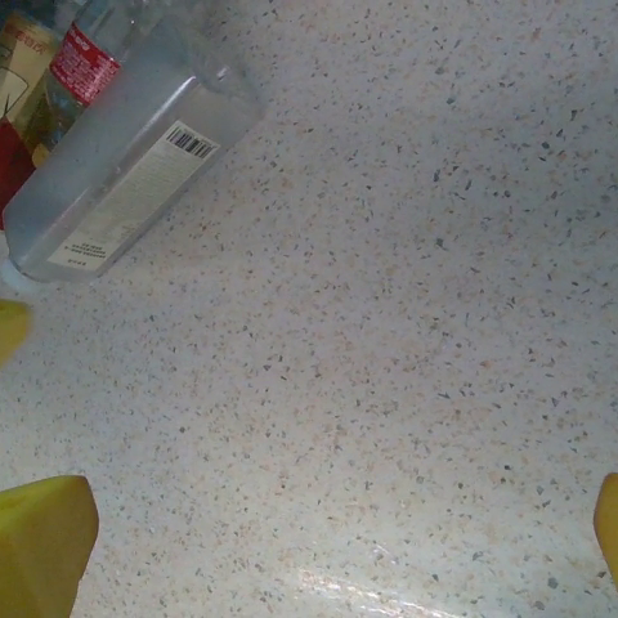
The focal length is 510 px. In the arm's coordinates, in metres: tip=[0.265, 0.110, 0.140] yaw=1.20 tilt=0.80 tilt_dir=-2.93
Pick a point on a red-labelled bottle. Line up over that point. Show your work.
Red-labelled bottle: at (84, 58)
Where the gripper would land: (500, 449)
Offset right in the picture: about -0.207 m
Offset up in the picture: about 0.217 m
Picture right, in the arm's axes = (cos(yaw), sin(yaw)) = (cos(1.20), sin(1.20)) = (0.362, 0.932)
Picture up, in the arm's axes = (-sin(yaw), cos(yaw)) = (-0.932, 0.362)
Move = offset right * picture right + offset up * picture up = -0.207 * (0.362, 0.932) + 0.217 * (-0.932, 0.362) = (-0.277, -0.114) m
New position = tip + move = (0.265, 0.110) + (-0.277, -0.114) = (-0.012, -0.004) m
Length of the move = sqrt((-0.277)^2 + (-0.114)^2) = 0.300 m
Already lined up (within 0.02 m)? 0.300 >= 0.02, so no
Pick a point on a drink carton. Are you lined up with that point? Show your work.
Drink carton: at (0, 115)
Where the gripper would land: (500, 449)
Offset right in the picture: about -0.293 m
Offset up in the picture: about 0.209 m
Picture right, in the arm's axes = (cos(yaw), sin(yaw)) = (cos(1.20), sin(1.20)) = (0.362, 0.932)
Picture up, in the arm's axes = (-sin(yaw), cos(yaw)) = (-0.932, 0.362)
Move = offset right * picture right + offset up * picture up = -0.293 * (0.362, 0.932) + 0.209 * (-0.932, 0.362) = (-0.301, -0.197) m
New position = tip + move = (0.265, 0.110) + (-0.301, -0.197) = (-0.036, -0.087) m
Length of the move = sqrt((-0.301)^2 + (-0.197)^2) = 0.360 m
Lined up (within 0.02 m)? 0.360 >= 0.02, so no
